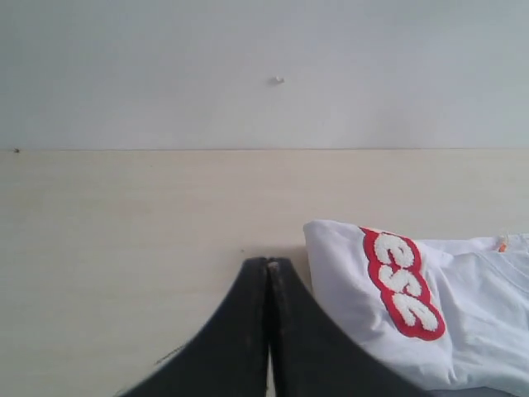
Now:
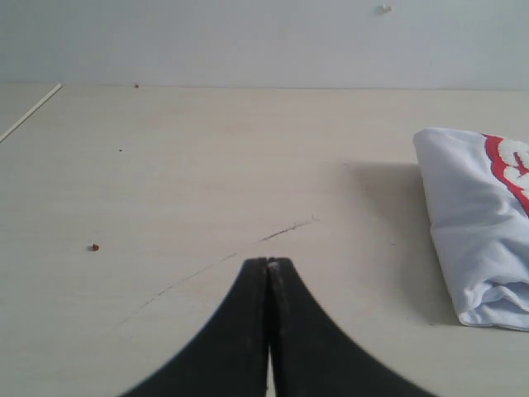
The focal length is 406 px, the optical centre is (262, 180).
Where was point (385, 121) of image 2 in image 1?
[281, 192]
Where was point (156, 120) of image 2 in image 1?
[39, 198]
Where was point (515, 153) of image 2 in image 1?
[388, 250]
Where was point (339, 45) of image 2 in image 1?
[236, 111]
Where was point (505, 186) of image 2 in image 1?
[379, 292]
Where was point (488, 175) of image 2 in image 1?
[365, 279]
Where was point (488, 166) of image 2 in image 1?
[366, 267]
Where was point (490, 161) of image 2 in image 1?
[367, 261]
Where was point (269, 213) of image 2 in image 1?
[163, 324]
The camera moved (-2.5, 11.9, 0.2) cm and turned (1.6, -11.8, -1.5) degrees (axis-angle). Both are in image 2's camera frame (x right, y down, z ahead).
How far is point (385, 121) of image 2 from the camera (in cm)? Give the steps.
Match in image 1: (281, 192)
Lens distortion: small
Without the rotation = (281, 192) rotated by (-1.6, 11.8, 1.5) degrees = (366, 206)
Parallax in y = 206 - 121 = 85 px
Pixels from centre = 206 - 180 = 26 px
Depth = (focal length * move down - pixels from centre * move ahead) / parallax = (406 * 11.9 - 26 * 0.2) / 85 = (4831.4 - 5.2) / 85 = 4826.2 / 85 = 56.8 cm
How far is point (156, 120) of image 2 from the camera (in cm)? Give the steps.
Match in image 1: (39, 198)
Lens distortion: small
Without the rotation = (39, 198) rotated by (-1.6, 11.8, 1.5) degrees = (137, 203)
Parallax in y = 203 - 120 = 83 px
Pixels from centre = 203 - 180 = 23 px
Depth = (focal length * move down - pixels from centre * move ahead) / parallax = (406 * 11.9 - 23 * 0.2) / 83 = (4831.4 - 4.6) / 83 = 4826.8 / 83 = 58.2 cm
